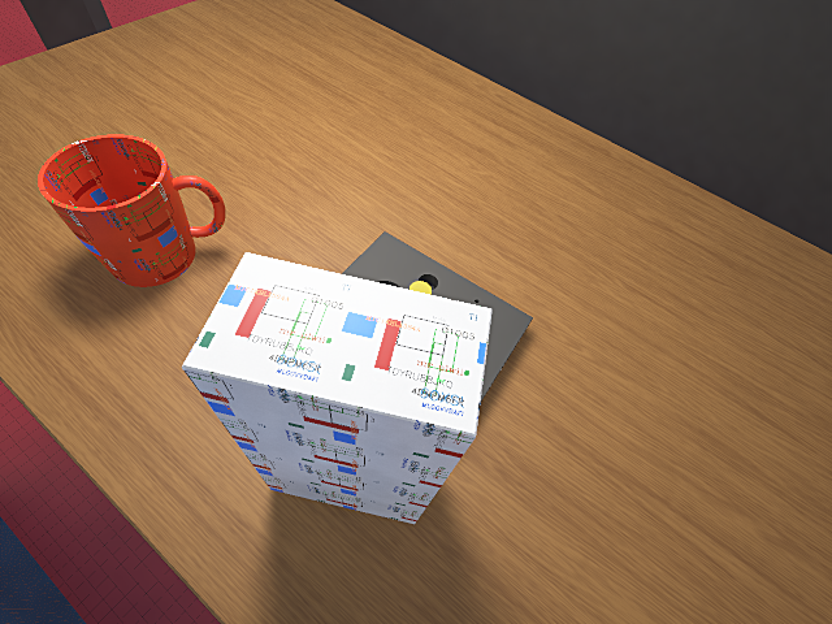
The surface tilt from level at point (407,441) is 90 deg.
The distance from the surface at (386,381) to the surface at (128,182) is 0.376m.
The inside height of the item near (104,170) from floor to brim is 0.098m.
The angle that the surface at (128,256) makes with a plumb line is 4 deg.
